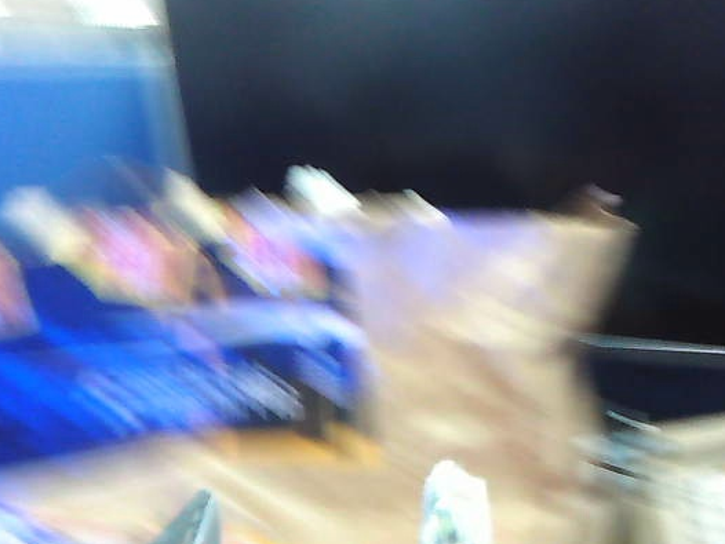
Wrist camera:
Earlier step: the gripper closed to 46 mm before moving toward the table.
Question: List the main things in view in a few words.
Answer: Blue box, colorful packages, brown paper item, dark panel

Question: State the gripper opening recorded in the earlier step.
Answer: 46 mm

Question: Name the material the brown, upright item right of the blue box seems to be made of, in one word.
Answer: Paper

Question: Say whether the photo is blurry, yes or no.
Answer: Yes, it is blurry

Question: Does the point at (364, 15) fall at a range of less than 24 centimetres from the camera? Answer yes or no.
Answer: no

